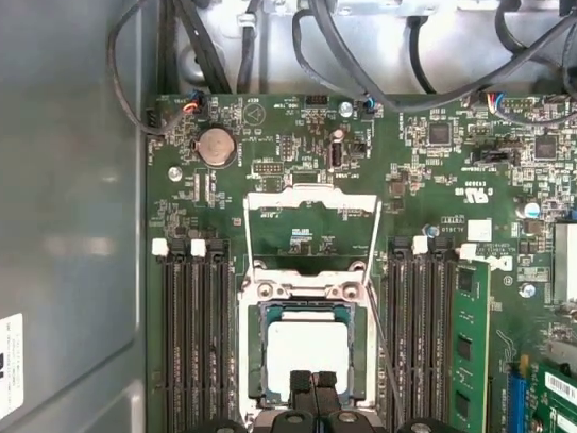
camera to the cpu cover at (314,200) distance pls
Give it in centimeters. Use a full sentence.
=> From the look of it, the cpu cover at (314,200) is 22.6 cm from the camera.
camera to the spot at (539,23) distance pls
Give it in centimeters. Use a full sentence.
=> From the look of it, the spot at (539,23) is 24.5 cm from the camera.
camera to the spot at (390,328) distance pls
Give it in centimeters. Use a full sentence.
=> From the look of it, the spot at (390,328) is 22.9 cm from the camera.
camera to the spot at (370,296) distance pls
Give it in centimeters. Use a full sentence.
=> From the look of it, the spot at (370,296) is 22.7 cm from the camera.
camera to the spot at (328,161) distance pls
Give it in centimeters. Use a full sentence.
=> From the look of it, the spot at (328,161) is 23.2 cm from the camera.
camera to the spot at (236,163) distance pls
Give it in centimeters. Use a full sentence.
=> From the look of it, the spot at (236,163) is 23.5 cm from the camera.
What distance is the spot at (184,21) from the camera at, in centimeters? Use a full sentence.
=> The camera sees the spot at (184,21) at a depth of 24.3 cm.
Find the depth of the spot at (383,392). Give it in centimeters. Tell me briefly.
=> The spot at (383,392) is at a depth of 23.0 cm.
